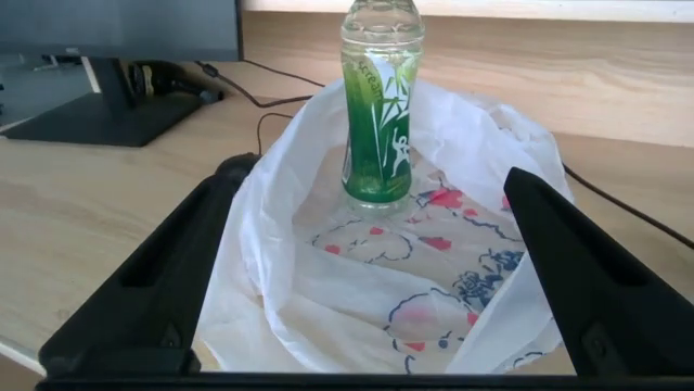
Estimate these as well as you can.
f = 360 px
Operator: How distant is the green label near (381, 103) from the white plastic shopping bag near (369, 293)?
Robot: About 15cm
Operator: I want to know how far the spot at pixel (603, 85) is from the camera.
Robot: About 47cm
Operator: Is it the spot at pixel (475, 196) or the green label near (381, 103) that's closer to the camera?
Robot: The green label near (381, 103)
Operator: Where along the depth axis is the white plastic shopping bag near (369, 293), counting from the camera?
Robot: About 26cm
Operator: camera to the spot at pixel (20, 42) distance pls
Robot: About 51cm
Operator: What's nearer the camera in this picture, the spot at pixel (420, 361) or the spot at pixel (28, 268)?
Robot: The spot at pixel (420, 361)
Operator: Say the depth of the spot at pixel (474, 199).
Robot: About 36cm
